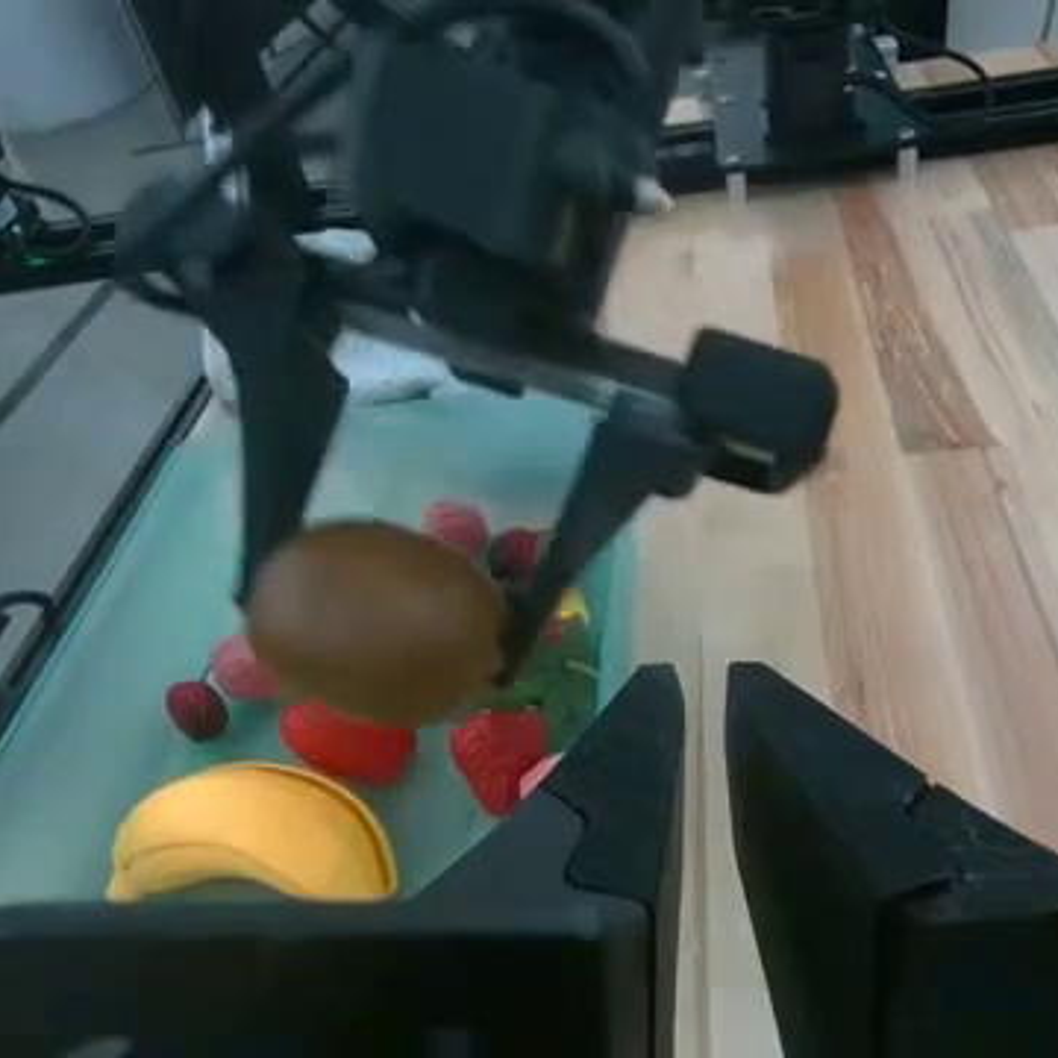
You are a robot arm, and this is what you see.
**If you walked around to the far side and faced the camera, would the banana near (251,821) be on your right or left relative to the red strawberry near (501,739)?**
right

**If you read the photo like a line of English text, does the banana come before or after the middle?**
before

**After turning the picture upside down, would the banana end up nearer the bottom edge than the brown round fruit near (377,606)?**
no

